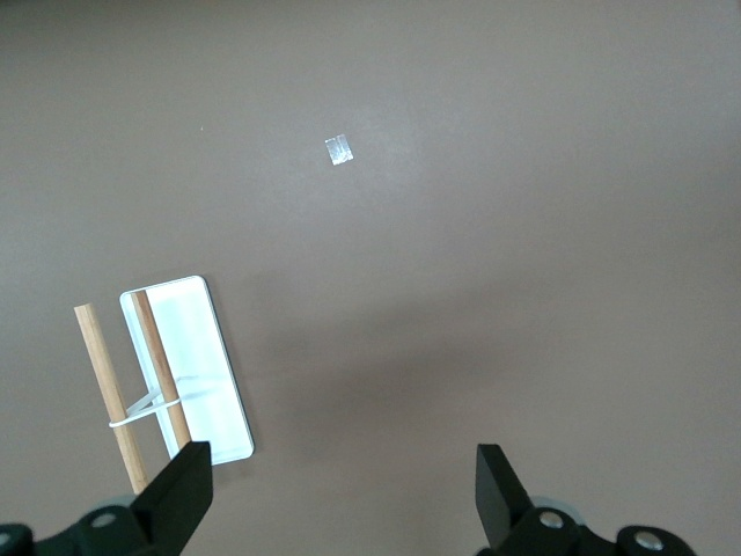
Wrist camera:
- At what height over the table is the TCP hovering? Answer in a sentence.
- The drop is 38.3 centimetres.
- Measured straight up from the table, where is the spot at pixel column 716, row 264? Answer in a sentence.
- Its height is 0.0 centimetres.
